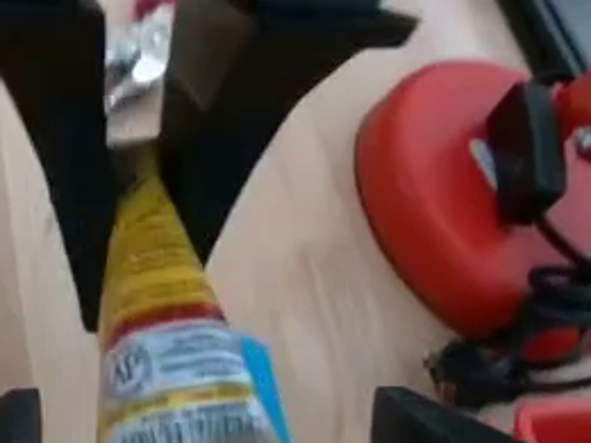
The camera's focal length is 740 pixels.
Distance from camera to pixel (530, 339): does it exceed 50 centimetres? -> No.
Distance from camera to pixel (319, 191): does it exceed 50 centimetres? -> No.
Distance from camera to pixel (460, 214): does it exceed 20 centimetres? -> Yes.
